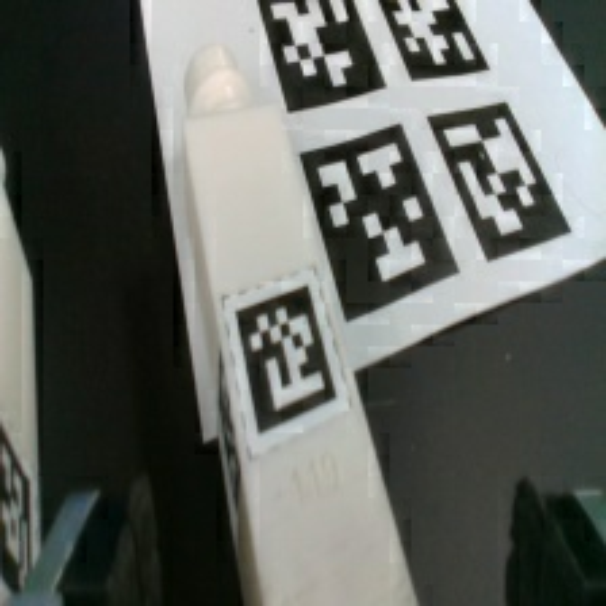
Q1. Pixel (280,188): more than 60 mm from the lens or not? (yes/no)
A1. Yes.

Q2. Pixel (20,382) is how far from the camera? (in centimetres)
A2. 10.9 cm.

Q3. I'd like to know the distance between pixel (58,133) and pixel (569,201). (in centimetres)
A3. 21.0 cm.

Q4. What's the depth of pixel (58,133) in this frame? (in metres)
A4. 0.156 m.

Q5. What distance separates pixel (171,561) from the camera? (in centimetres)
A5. 11.2 cm.

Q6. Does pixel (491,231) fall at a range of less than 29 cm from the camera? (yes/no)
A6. Yes.

